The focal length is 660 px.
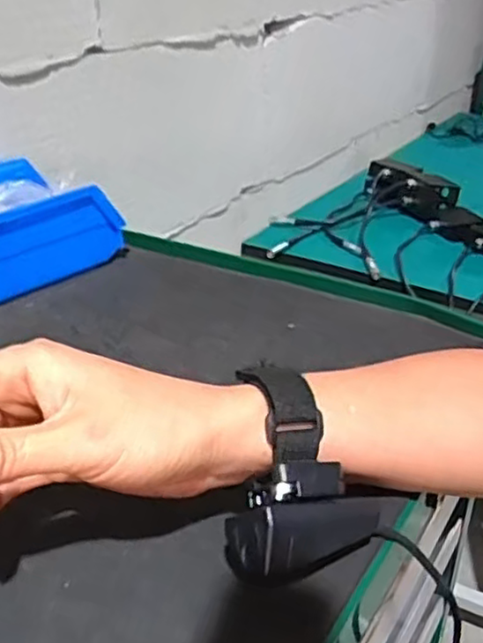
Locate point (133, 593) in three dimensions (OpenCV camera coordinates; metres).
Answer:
(-0.052, 0.128, 0.304)

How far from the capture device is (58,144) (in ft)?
2.388

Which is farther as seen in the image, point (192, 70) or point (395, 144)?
point (395, 144)

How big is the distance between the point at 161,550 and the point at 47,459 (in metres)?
0.098

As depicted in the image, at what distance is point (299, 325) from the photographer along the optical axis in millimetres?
533

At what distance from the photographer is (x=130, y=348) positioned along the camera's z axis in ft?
1.748

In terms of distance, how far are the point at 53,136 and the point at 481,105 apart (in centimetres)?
129.0

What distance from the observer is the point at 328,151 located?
3.932ft

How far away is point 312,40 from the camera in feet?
3.528

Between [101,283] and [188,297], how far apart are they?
79 mm

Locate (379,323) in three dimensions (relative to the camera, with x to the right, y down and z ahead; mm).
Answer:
(112, 3, 538)

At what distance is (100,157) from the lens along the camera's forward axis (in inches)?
30.68

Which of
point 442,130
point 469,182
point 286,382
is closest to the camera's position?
point 286,382

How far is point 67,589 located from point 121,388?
0.363 feet

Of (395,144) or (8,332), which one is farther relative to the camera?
(395,144)

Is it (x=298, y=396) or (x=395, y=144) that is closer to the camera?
(x=298, y=396)

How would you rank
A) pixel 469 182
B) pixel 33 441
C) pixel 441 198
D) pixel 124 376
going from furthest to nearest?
pixel 469 182 > pixel 441 198 > pixel 124 376 > pixel 33 441

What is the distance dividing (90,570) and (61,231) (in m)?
0.348

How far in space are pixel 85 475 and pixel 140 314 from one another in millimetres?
302

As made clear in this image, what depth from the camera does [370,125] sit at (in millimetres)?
1325

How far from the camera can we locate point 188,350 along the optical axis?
52.5cm

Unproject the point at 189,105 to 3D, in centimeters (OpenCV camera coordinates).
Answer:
(-5.5, -24.9, 89.4)

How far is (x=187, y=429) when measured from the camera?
10.92 inches
